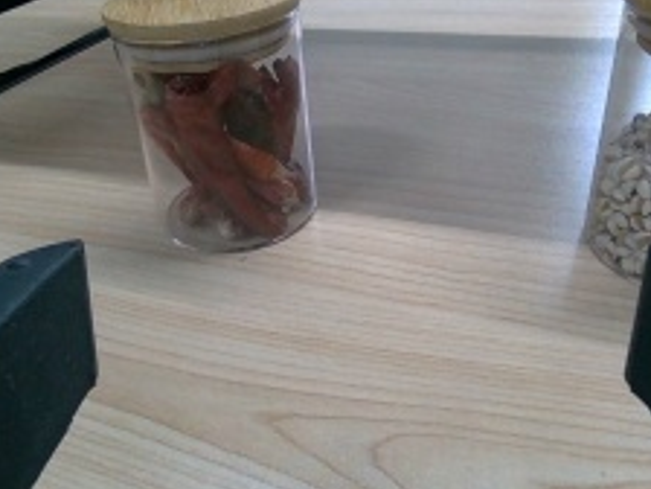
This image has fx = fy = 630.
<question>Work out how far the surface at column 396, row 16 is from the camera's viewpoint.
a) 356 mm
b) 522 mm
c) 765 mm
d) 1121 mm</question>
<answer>b</answer>
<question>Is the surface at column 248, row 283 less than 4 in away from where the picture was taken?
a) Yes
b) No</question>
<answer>b</answer>
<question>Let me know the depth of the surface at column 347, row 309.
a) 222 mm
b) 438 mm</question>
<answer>a</answer>
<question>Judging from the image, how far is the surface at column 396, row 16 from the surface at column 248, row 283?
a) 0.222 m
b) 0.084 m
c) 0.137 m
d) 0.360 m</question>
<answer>d</answer>
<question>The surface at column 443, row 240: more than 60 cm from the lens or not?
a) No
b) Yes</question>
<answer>a</answer>
